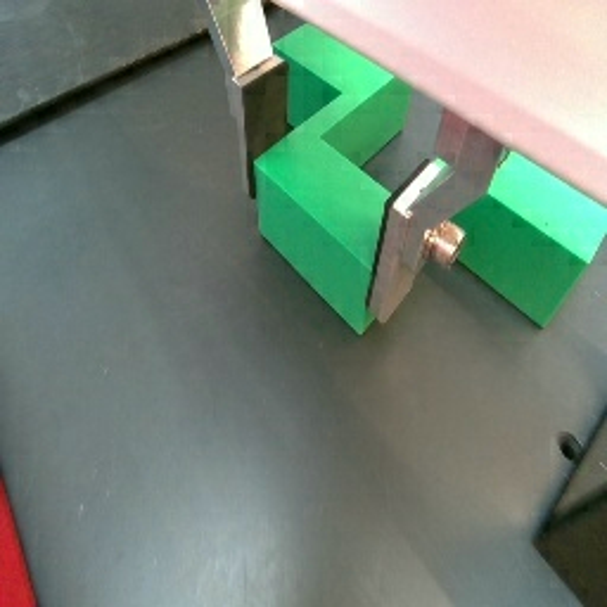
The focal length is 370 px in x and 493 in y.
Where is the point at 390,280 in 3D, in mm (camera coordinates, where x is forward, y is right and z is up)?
(123, 31, 6)

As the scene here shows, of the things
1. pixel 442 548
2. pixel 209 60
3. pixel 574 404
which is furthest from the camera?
pixel 209 60

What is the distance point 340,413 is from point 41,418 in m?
0.107

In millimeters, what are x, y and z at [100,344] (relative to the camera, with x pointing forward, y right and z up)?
(146, -77, -12)

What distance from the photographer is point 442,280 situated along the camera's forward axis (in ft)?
0.524

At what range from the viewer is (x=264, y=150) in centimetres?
16.5

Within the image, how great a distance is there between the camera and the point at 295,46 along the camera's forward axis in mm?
208

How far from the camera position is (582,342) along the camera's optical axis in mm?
145

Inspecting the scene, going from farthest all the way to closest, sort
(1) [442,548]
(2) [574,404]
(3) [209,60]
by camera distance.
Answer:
(3) [209,60] > (2) [574,404] > (1) [442,548]

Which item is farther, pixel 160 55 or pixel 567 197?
pixel 160 55

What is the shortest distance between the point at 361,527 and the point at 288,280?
7.9 cm

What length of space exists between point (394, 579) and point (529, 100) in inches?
3.90

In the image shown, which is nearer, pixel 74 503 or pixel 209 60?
pixel 74 503

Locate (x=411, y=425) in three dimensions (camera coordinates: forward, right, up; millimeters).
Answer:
(130, 40, -32)

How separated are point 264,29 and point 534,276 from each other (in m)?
0.127

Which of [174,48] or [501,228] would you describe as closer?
[501,228]

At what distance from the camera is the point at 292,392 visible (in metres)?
0.137

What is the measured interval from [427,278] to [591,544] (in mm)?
88

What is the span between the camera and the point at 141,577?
109mm

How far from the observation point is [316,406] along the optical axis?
0.439ft

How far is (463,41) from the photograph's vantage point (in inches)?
2.52

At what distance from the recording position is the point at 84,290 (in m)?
0.159

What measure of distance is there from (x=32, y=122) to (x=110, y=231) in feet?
0.320
